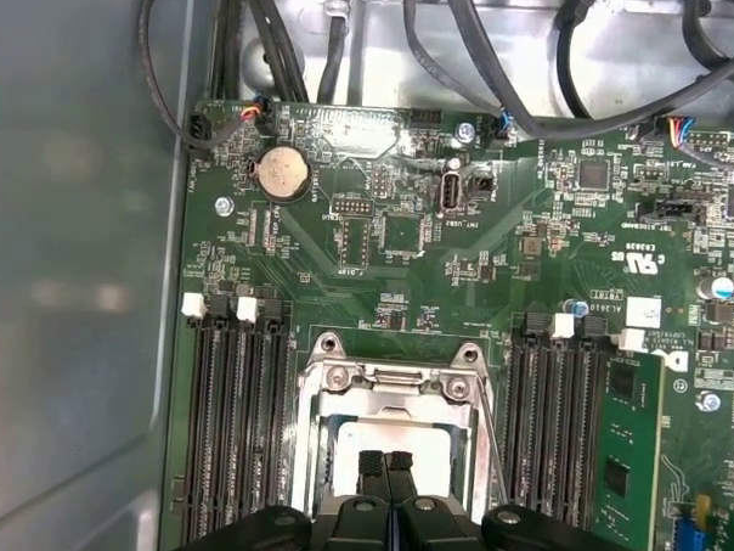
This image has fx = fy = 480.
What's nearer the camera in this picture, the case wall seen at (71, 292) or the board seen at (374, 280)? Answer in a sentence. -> Of the board seen at (374, 280) and the case wall seen at (71, 292), the one nearer the lens is the case wall.
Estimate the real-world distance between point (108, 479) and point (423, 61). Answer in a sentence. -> The distance from point (108, 479) to point (423, 61) is 20 cm.
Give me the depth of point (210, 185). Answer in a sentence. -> The camera's distance to point (210, 185) comes out to 20 cm.
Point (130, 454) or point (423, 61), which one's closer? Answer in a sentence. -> Looking at point (423, 61) and point (130, 454), the camera sits closer to point (130, 454).
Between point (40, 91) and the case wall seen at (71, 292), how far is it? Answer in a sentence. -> The case wall seen at (71, 292) and point (40, 91) sit about 5 cm from each other.
